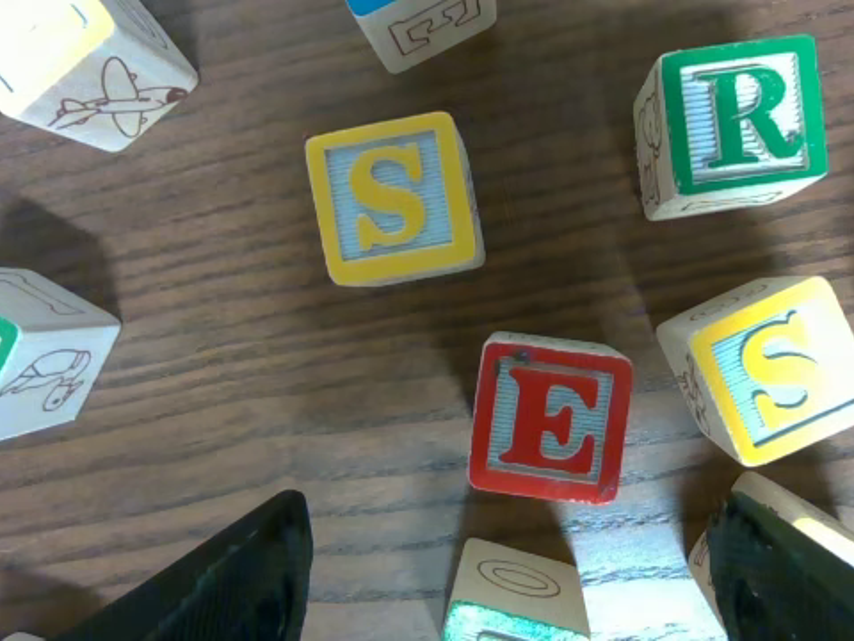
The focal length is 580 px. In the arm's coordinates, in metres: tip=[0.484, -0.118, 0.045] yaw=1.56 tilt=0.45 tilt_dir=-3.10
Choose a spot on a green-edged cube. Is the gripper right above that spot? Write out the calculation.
Green-edged cube: pixel (515, 597)
Spot straight below the gripper: (503, 490)
Offset right in the image: about 0.002 m
Offset up in the image: about -0.025 m
Image right, in the arm's axes = (cos(yaw), sin(yaw)) = (cos(1.56), sin(1.56)) = (0.011, 1.000)
Image up, in the arm's axes = (-sin(yaw), cos(yaw)) = (-1.000, 0.011)
Move = offset right * image right + offset up * image up = 0.002 * (0.011, 1.000) + (-0.025) * (-1.000, 0.011) = (0.025, 0.002) m
Target = tip + move = (0.484, -0.118) + (0.025, 0.002) = (0.509, -0.116) m
Distance to move = sqrt(0.025^2 + 0.002^2) = 0.025 m
Lined up (within 0.02 m)? 0.025 >= 0.02, so no
